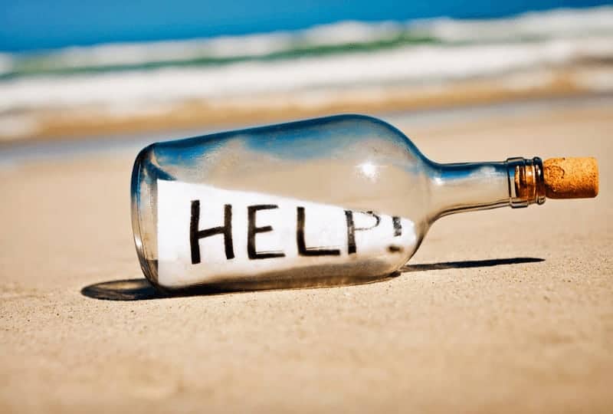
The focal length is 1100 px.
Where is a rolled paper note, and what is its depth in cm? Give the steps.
Pixel: (270, 238)
Edges: (159, 231), (414, 244)
Apparent span = √((414 − 159)² + (244 − 231)²) = 255 px
Real span ≈ 14.6 cm
Distance from the camera = focal length × real span ÷ apparent span = 1100 × 14.6 ÷ 255 = 63.0 cm
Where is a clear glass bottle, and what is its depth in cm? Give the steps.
Pixel: (303, 204)
Edges: (132, 219), (542, 179)
Apparent span = √((542 − 132)² + (219 − 179)²) = 412 px
Real span ≈ 23.8 cm
Distance from the camera = focal length × real span ÷ apparent span = 1100 × 23.8 ÷ 412 = 63.5 cm
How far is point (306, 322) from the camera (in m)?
0.593
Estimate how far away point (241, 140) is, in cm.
65.6
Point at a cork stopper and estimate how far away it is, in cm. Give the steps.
Pixel: (571, 178)
Edges: (544, 177), (598, 178)
Apparent span = √((598 − 544)² + (178 − 177)²) = 54 px
Real span ≈ 3.1 cm
Distance from the camera = focal length × real span ÷ apparent span = 1100 × 3.1 ÷ 54 = 63.1 cm
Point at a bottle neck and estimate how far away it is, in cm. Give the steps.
Pixel: (486, 185)
Edges: (431, 192), (543, 179)
Apparent span = √((543 − 431)² + (192 − 179)²) = 113 px
Real span ≈ 6.6 cm
Distance from the camera = focal length × real span ÷ apparent span = 1100 × 6.6 ÷ 113 = 64.2 cm
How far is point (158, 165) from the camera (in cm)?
64.6
